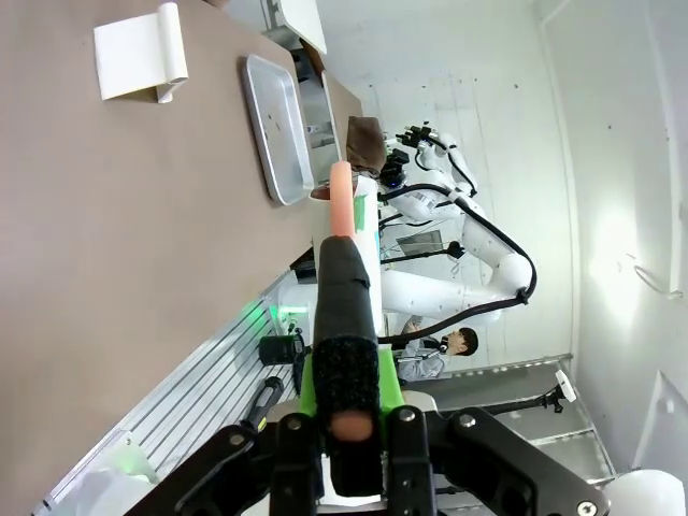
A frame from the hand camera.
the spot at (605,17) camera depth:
1.83 m
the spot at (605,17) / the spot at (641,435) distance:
3.07 m
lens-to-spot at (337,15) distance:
3.33 m
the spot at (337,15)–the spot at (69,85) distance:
3.90 m
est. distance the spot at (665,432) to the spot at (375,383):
2.96 m
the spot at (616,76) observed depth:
2.00 m
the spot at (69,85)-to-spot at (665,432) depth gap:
1.56 m
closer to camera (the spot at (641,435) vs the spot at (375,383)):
The spot at (375,383)
